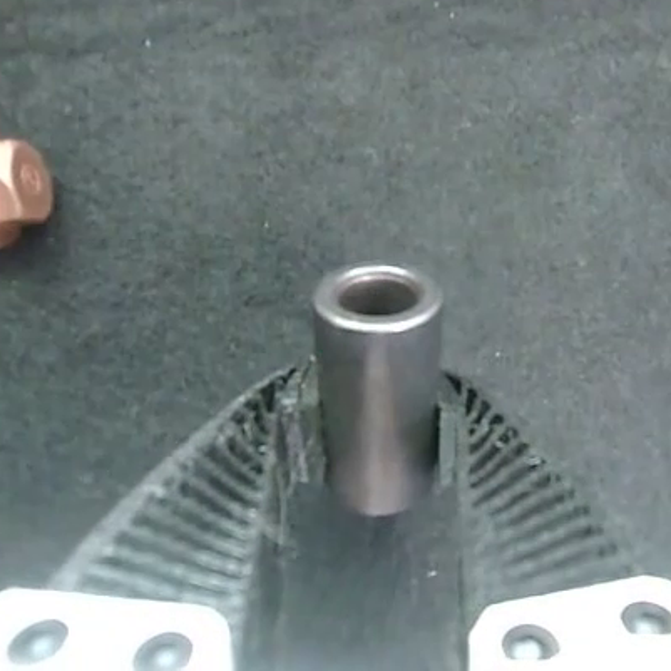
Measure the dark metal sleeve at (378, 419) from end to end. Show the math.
True size ≈ 3.9 cm
Opposite edges: (378, 265), (378, 516)
Size in pixels = 516 − 265 = 251 px
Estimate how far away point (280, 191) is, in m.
0.151
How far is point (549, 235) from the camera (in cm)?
15.2
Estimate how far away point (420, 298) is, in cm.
11.4
